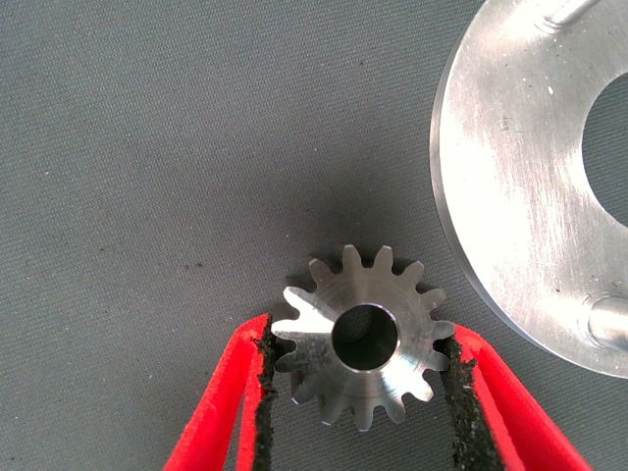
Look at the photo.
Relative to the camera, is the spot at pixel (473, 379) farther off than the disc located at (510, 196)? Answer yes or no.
No
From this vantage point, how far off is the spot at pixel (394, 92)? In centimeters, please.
Approximately 10.8 centimeters
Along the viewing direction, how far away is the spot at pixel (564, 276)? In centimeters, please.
Approximately 10.7 centimeters
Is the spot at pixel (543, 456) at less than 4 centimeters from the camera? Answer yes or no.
No
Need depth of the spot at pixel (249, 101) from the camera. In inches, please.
Approximately 4.1 inches
